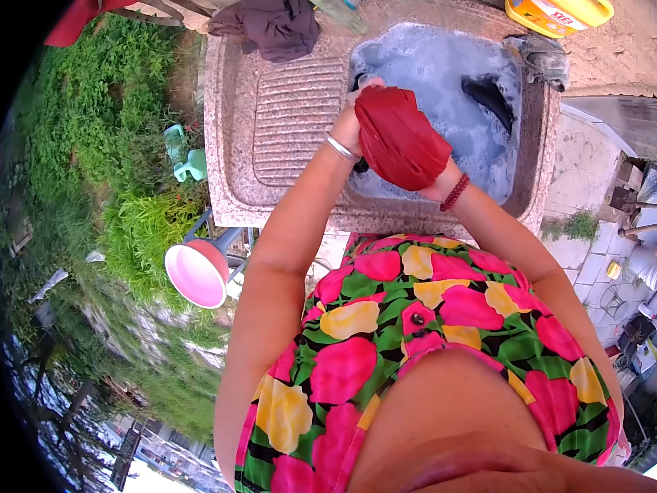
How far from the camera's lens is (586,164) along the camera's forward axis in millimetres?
834

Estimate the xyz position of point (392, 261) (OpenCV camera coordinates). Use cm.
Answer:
(6.6, 1.5, 25.3)

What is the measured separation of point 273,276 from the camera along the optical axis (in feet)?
0.98

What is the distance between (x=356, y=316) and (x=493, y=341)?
4.50 inches

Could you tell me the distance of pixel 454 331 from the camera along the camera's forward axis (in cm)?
17.4

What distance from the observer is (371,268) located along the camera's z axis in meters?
0.25

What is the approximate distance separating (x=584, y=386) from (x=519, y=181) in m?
0.53

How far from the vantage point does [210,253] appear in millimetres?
1043

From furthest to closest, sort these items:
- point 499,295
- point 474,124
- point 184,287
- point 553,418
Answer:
1. point 184,287
2. point 474,124
3. point 499,295
4. point 553,418

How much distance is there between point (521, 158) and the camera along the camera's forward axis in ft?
1.45

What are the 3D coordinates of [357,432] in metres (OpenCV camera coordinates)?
(0.014, 0.120, 0.129)

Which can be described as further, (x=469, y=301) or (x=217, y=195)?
(x=217, y=195)

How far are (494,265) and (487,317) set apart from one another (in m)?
0.07

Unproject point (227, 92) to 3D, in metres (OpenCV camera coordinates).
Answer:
(-0.236, -0.333, 0.446)

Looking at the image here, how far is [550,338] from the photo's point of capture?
0.13 metres

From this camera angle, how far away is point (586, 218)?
101.8cm

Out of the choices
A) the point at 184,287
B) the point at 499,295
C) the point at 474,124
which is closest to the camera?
the point at 499,295

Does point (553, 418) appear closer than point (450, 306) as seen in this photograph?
Yes

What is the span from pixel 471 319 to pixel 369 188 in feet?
1.45

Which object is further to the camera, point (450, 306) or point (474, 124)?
point (474, 124)

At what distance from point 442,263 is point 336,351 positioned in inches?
5.38

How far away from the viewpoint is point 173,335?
2296 millimetres

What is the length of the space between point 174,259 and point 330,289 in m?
1.12
